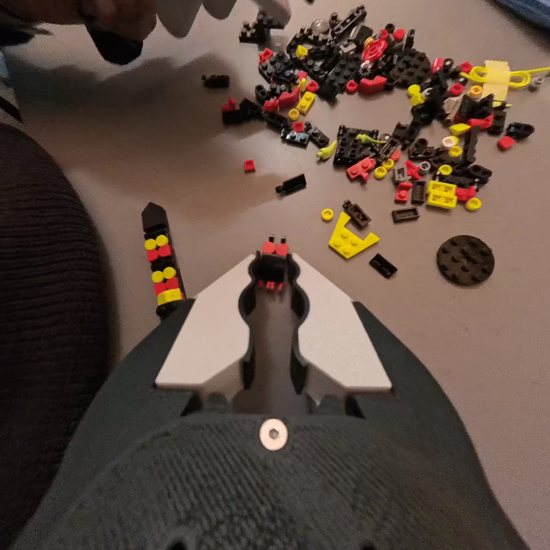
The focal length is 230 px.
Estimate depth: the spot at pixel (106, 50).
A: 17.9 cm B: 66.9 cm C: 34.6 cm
A: 17.9 cm
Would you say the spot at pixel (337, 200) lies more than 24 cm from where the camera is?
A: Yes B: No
B: No
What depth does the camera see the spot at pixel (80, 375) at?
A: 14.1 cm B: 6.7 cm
A: 14.1 cm
